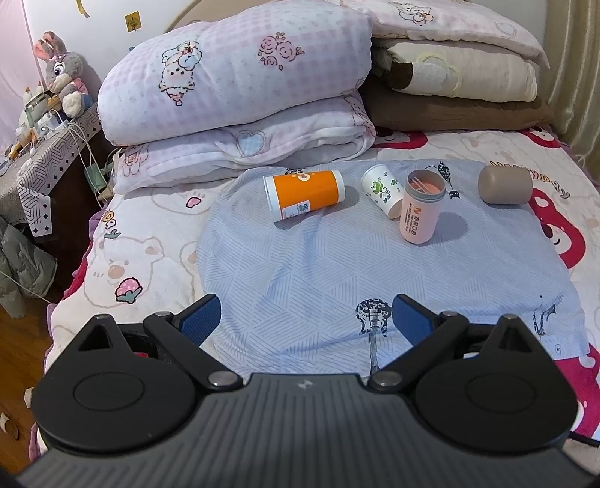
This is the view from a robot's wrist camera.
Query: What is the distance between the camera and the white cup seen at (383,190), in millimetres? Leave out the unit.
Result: 451
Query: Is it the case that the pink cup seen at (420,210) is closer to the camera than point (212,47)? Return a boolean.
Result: true
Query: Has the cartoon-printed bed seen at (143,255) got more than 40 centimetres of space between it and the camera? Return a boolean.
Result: true
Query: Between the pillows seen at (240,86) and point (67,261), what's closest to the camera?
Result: pillows seen at (240,86)
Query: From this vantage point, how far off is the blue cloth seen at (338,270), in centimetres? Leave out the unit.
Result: 42.0
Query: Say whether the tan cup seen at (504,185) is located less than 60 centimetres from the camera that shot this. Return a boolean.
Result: true
